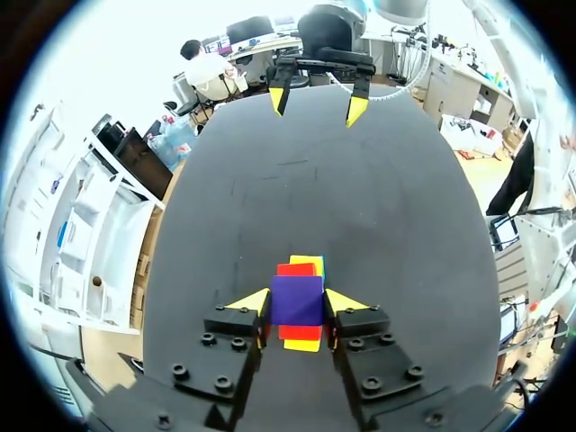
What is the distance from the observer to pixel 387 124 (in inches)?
14.82

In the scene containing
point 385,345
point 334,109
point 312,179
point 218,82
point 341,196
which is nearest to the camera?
point 385,345

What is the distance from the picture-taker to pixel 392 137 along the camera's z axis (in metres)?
0.35

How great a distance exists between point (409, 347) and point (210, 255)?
1.120ft

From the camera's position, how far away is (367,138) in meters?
0.36

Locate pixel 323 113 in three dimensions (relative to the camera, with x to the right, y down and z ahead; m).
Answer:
(0.069, -0.271, 0.425)

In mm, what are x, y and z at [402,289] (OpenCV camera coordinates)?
(149, 97, 223)

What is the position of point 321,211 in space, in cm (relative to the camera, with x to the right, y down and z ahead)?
(4.0, -1.3, 29.9)

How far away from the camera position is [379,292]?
8.97 inches

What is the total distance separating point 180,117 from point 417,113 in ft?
6.87

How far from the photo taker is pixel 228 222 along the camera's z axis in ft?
1.04

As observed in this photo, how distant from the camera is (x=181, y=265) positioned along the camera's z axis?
0.964 ft

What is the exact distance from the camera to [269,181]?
346mm

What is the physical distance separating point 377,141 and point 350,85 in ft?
1.01

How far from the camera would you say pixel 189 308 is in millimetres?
254

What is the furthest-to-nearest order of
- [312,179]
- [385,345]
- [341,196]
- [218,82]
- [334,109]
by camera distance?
[218,82]
[334,109]
[312,179]
[341,196]
[385,345]

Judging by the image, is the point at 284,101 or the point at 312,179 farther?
the point at 312,179

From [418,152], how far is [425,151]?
2.0 centimetres

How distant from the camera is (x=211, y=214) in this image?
1.095 ft

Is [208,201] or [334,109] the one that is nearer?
[208,201]

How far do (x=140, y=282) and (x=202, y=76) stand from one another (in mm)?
1877

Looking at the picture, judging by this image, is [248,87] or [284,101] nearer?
[284,101]

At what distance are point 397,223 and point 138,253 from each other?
1.62 meters
